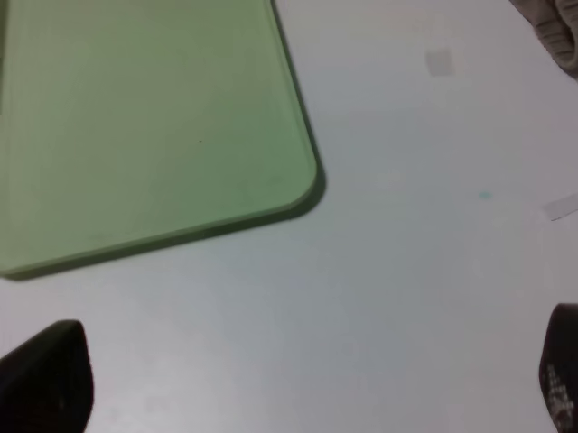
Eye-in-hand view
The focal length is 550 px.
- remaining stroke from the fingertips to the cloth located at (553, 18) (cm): 36.6
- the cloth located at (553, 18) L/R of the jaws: right
